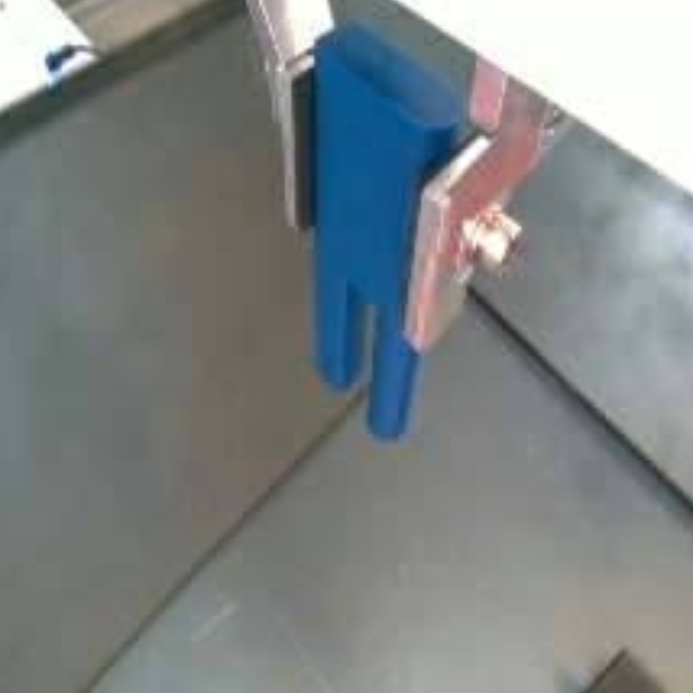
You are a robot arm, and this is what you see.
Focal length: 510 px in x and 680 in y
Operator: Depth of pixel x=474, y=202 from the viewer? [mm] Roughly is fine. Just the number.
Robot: 108
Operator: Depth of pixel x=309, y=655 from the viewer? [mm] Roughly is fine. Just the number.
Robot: 308
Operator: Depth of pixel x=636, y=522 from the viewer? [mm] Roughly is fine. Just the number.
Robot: 363
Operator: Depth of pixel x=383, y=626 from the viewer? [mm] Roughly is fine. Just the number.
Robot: 320
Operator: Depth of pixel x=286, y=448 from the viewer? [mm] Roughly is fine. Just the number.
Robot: 350
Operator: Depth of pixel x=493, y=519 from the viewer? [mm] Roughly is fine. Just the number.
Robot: 356
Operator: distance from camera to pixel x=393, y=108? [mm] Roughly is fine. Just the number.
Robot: 111
